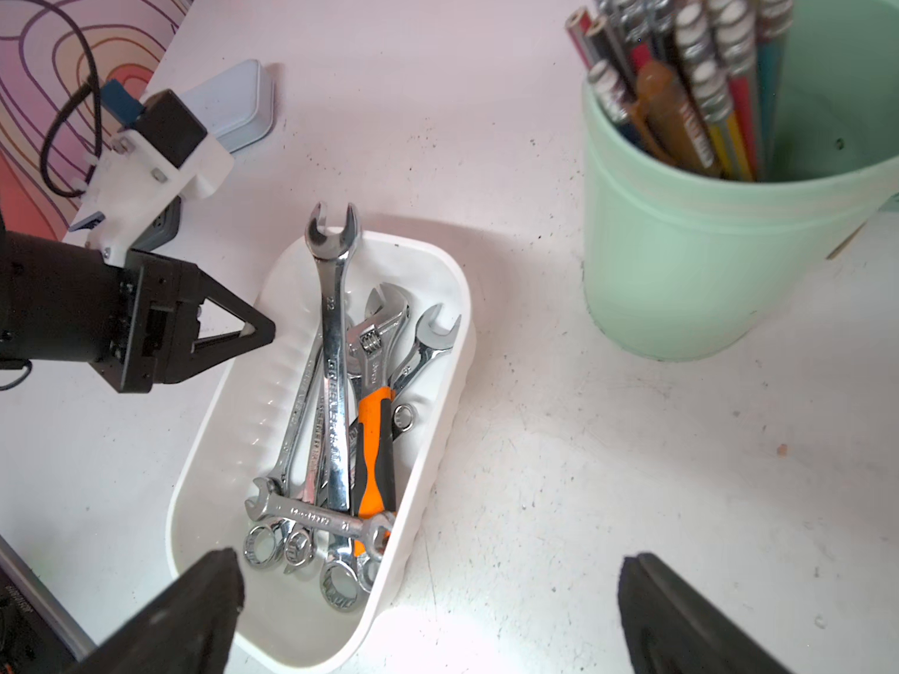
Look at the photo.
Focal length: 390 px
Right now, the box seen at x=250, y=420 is twenty-six centimetres from the gripper tips.
